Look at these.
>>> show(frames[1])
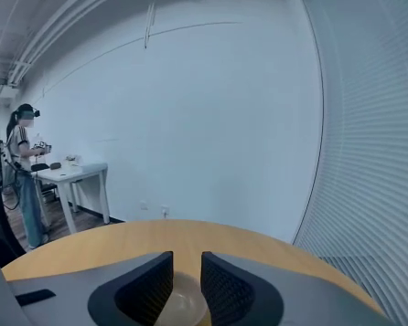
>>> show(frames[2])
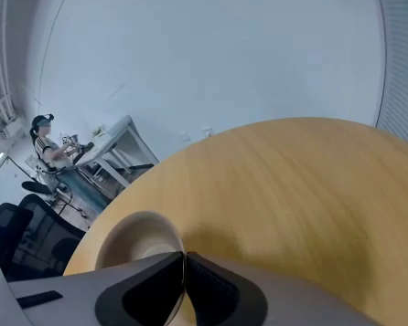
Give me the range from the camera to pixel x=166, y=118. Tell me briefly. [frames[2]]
Depth: 118.0 centimetres.

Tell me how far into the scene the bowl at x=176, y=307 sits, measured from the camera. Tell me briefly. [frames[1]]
16.1 centimetres from the camera.

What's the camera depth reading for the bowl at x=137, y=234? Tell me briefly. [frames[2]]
The bowl at x=137, y=234 sits about 12.9 centimetres away.

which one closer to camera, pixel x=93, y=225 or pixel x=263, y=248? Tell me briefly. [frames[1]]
Pixel x=263, y=248 is nearer.

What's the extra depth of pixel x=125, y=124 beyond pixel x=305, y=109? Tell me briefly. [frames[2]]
By about 45.4 centimetres.

